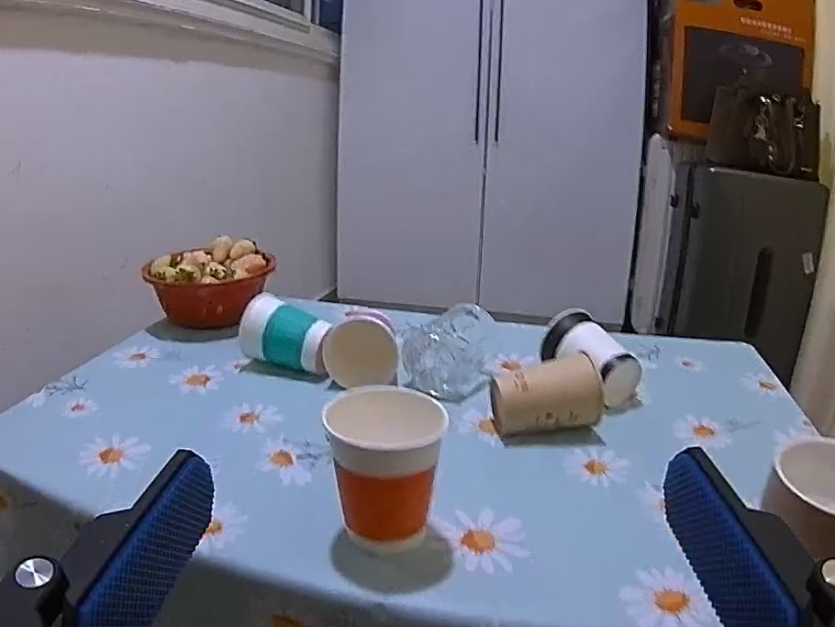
If the teal-banded cup located at (x=275, y=331) is ranked as less distant from the camera than the orange-banded paper cup located at (x=372, y=501), is that ranking wrong or correct?
Wrong

Which half of the photo should I crop off to remove the teal-banded cup located at (x=275, y=331), right or left?
Left

